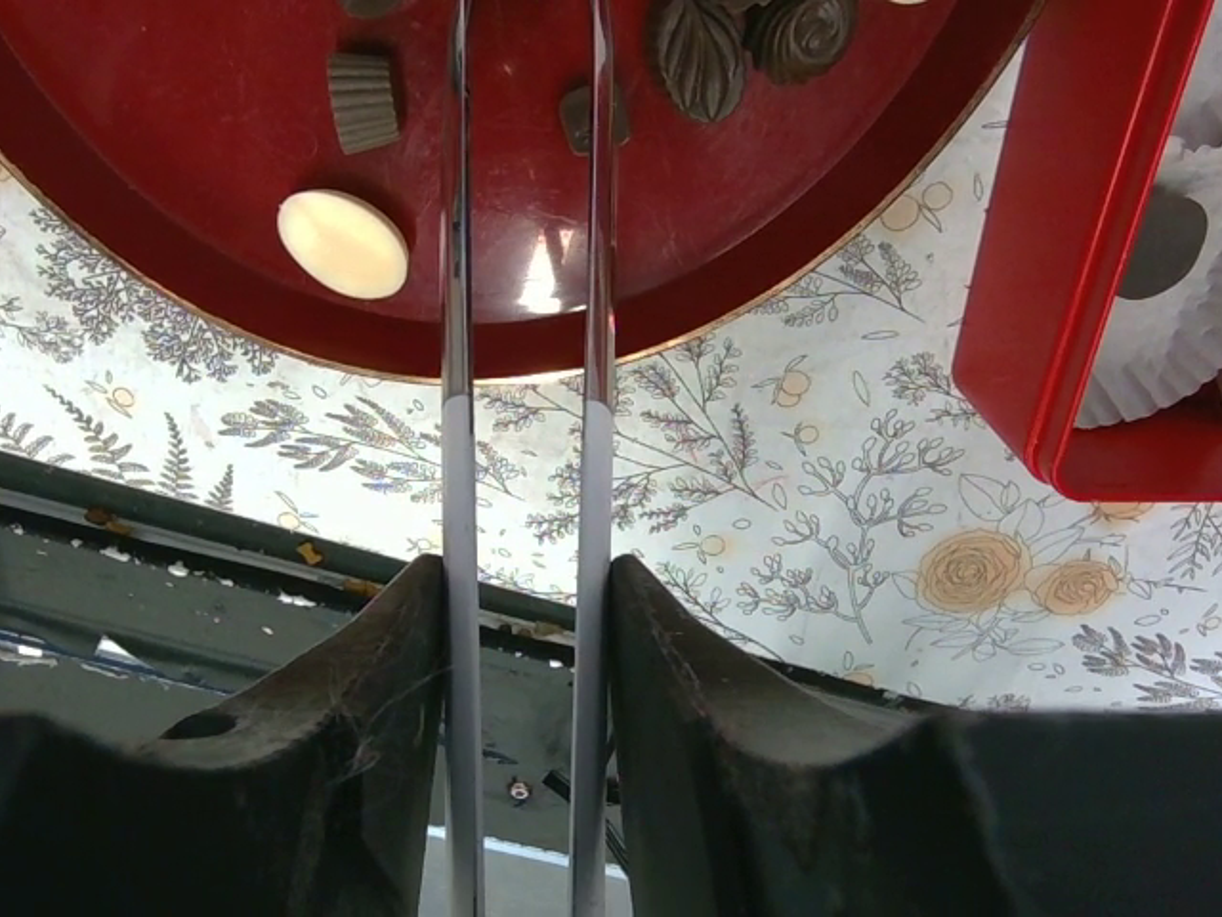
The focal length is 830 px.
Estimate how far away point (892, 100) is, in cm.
22.3
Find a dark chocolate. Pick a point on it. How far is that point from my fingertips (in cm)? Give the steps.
Where the fingertips would meet: at (526, 569), depth ≈ 14.9 cm
Dark chocolate: at (800, 39), depth ≈ 20.4 cm
Ahead = object depth - fingertip depth = 20.4 - 14.9 = 5.5 cm
Right of the fingertips ≈ 6.8 cm
Down from the fingertips ≈ -12.5 cm
Distance = √(ahead² + right² + down²) = √(5.5² + 6.8² + (-12.5)²) = 15.3 cm
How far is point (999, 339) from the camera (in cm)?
23.5
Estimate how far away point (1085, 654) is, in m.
0.324
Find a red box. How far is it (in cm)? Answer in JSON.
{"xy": [1110, 52], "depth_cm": 18.5}
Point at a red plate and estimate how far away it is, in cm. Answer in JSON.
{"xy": [144, 104], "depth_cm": 23.8}
